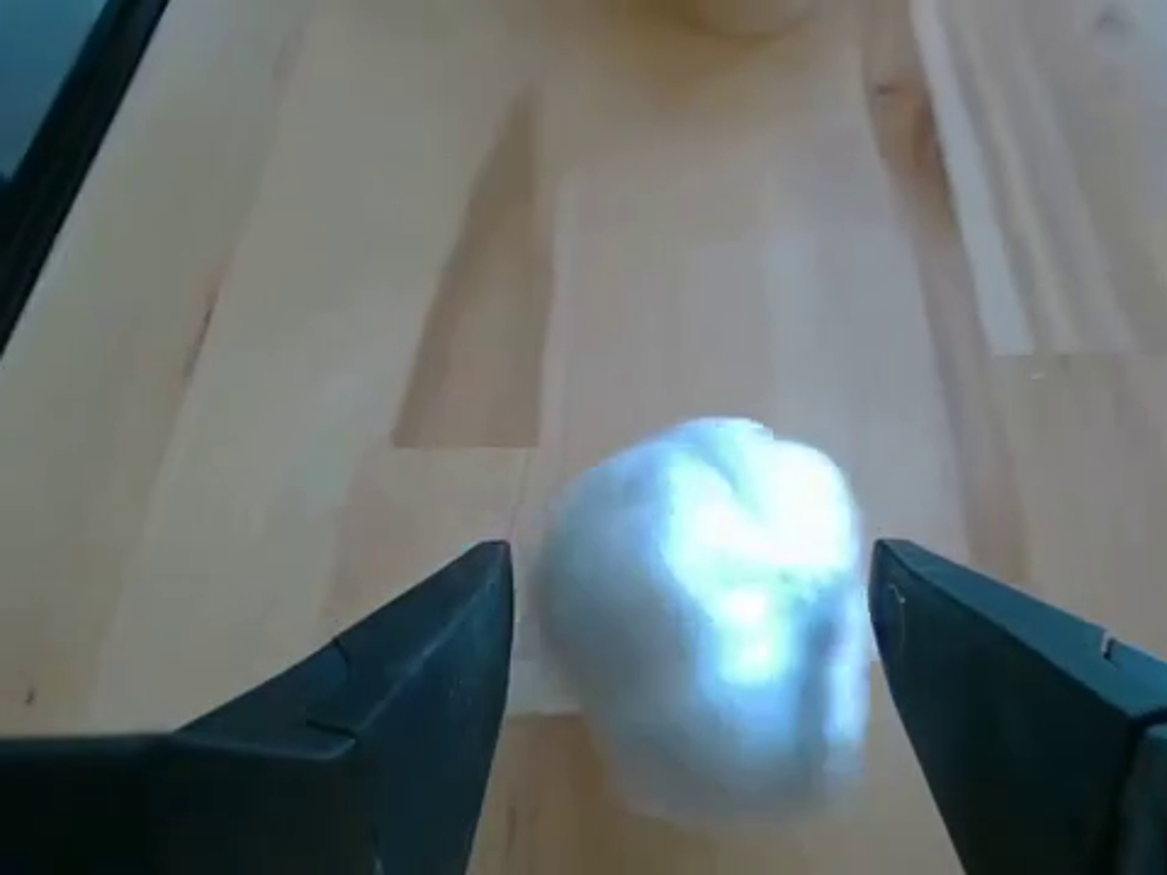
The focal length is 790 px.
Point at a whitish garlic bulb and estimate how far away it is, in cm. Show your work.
Pixel: (708, 606)
Edges: (701, 419), (701, 813)
Size in pixels = 813 − 419 = 394 px
Physical size ≈ 5.2 cm
Distance from the camera = focal length × physical size ÷ size in pixels = 790 × 5.2 ÷ 394 = 10.4 cm
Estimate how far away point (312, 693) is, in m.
0.062
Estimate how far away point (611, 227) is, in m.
0.186
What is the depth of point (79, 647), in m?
0.149
